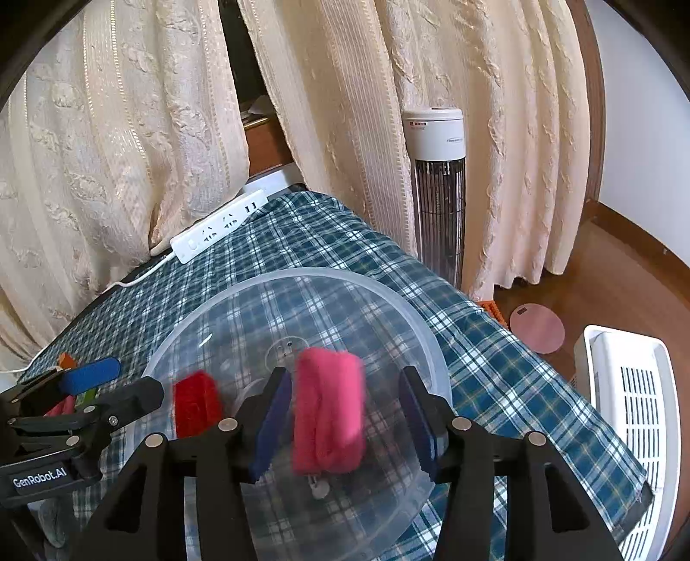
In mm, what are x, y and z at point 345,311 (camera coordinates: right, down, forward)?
(-1, 7, 218)

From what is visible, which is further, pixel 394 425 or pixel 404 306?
pixel 404 306

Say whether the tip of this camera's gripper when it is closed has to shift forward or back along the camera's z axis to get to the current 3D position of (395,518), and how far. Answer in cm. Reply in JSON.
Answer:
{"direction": "back", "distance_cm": 4.8}

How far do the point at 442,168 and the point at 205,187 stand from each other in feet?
1.398

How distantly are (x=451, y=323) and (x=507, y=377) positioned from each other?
0.059 metres

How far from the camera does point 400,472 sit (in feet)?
0.400

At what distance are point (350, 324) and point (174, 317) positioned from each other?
227 mm

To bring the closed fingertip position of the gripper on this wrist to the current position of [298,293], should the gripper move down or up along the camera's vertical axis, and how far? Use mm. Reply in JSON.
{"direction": "up", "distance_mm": 46}

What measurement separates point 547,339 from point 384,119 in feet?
3.392

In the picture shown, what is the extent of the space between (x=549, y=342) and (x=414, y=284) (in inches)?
40.31

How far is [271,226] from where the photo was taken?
391 millimetres

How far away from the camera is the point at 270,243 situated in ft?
1.132

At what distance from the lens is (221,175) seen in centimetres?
34.7

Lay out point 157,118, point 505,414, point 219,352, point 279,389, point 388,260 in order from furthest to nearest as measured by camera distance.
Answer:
point 157,118, point 388,260, point 219,352, point 505,414, point 279,389

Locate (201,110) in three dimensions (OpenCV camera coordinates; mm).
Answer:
(-210, -278, 264)

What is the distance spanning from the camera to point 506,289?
1.103m

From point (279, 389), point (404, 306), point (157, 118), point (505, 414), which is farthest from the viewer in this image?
point (157, 118)

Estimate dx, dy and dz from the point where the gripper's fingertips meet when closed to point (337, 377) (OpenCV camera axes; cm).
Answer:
(-0.7, 0.7, 2.3)

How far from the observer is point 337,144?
448 millimetres

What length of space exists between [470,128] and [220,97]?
600 millimetres

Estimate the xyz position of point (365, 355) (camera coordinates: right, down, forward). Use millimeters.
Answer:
(13, 37, 185)

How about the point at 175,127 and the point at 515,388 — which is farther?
the point at 175,127

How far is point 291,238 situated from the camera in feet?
1.109

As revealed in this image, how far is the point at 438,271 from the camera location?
25.70 inches

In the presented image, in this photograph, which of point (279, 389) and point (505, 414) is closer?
point (279, 389)

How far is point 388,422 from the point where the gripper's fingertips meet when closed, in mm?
44

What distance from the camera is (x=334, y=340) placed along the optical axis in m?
0.202
